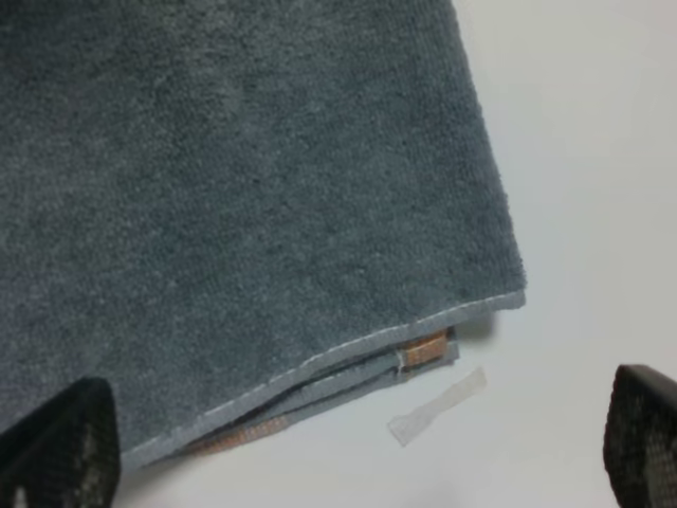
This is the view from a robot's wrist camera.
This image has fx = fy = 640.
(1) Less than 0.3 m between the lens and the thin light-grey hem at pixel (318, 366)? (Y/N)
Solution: Y
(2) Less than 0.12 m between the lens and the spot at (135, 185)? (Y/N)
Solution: N
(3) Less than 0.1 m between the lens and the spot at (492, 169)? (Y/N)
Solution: N
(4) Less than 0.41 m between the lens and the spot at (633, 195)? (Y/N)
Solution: Y
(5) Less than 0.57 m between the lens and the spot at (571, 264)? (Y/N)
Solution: Y
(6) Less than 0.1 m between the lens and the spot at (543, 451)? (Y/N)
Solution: N
